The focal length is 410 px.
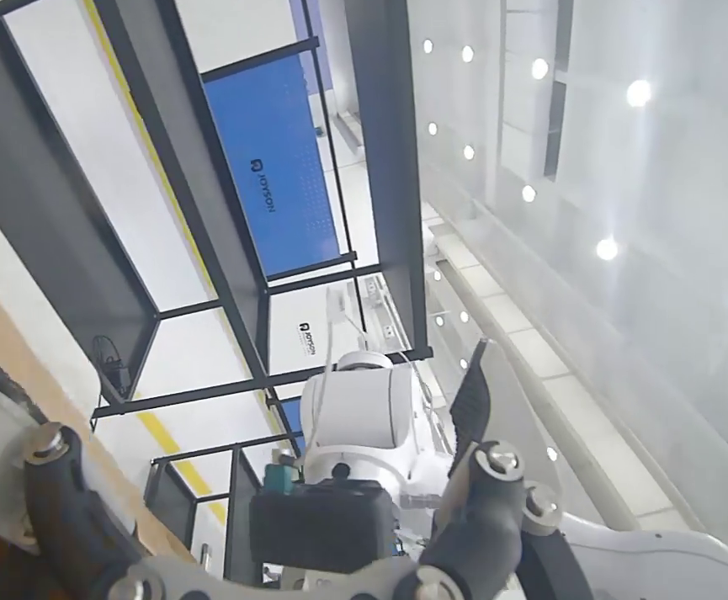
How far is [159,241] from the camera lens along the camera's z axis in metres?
2.473

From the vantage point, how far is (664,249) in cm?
478.9

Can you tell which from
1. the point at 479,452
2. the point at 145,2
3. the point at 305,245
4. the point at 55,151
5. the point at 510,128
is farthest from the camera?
the point at 510,128

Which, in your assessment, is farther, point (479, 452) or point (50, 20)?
point (50, 20)

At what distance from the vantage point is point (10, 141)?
65.4 cm

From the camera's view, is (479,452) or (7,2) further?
(7,2)

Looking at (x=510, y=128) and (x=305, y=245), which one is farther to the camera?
(x=510, y=128)

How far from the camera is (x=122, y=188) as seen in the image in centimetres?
217.5

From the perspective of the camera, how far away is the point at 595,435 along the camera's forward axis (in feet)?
18.003

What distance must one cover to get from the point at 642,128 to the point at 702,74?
65.6 centimetres

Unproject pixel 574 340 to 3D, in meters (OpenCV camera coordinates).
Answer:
(2.811, 0.555, 5.976)

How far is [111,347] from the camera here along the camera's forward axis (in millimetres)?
843

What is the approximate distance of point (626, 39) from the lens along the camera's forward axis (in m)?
4.363

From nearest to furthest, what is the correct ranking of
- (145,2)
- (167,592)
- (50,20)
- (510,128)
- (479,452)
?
1. (167,592)
2. (479,452)
3. (145,2)
4. (50,20)
5. (510,128)

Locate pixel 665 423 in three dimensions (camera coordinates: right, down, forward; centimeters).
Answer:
(356.2, 147.0, 525.5)

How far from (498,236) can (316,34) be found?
179.91 inches

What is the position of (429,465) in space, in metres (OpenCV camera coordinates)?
(0.051, 0.127, 0.315)

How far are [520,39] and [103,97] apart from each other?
15.522ft

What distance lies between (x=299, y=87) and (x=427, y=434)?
2.580 m

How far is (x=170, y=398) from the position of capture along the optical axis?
0.827 metres

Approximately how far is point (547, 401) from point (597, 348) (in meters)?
0.927

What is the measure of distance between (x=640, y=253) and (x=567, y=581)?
5.779m

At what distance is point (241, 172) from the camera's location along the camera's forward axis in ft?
8.718
